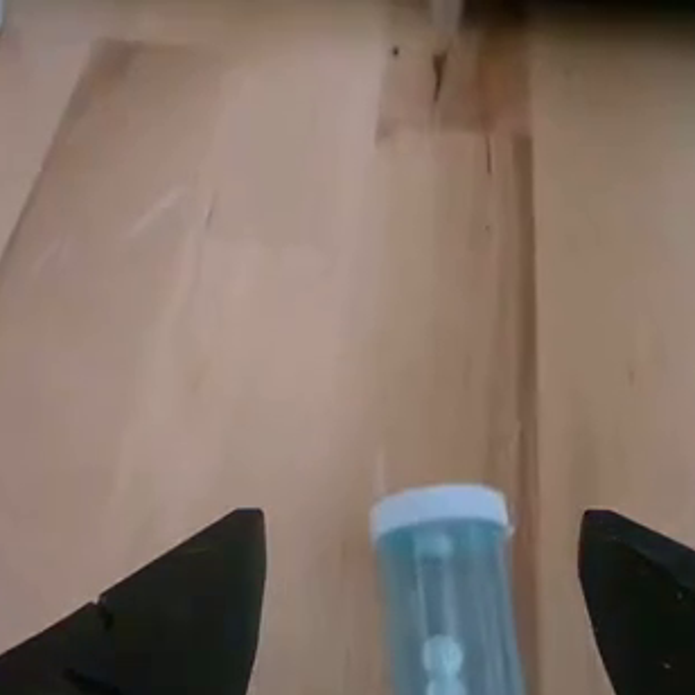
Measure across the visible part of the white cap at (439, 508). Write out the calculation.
Physical size: about 2.5 cm
Opposite edges: (372, 514), (503, 504)
Size in the image = sqrt((503 - 372)^2 + (514 - 504)^2) = 131 px
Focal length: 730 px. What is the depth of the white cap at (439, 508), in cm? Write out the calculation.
Depth = focal length * physical size / size in the image = 730 * 2.5 / 131 = 13.9 cm
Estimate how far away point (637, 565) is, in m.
0.088
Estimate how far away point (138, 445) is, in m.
0.166
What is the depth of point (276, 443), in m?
0.168
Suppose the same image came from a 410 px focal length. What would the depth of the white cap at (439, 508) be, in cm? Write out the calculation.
Depth = focal length * physical size / size in the image = 410 * 2.5 / 131 = 7.8 cm
